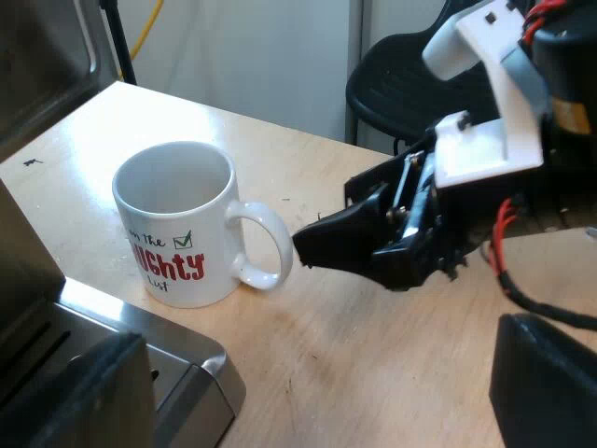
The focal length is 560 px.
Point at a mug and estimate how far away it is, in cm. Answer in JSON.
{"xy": [176, 224], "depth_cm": 35.1}
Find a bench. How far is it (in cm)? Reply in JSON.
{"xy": [373, 355], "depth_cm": 38.5}
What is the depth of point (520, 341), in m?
0.106
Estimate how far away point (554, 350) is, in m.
0.097
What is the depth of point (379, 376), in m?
0.374
